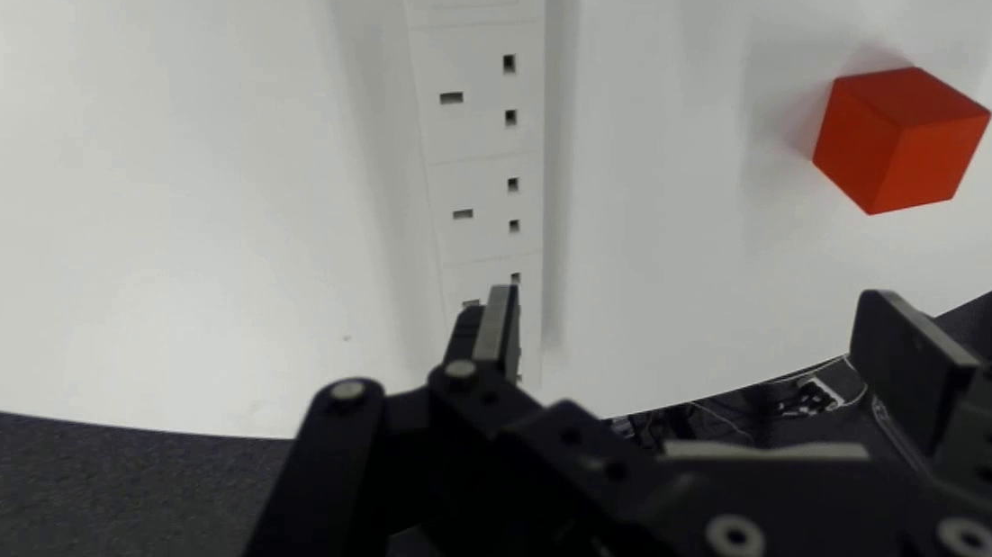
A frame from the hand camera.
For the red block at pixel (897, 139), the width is 0.08m.
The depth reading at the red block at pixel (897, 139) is 0.27m.
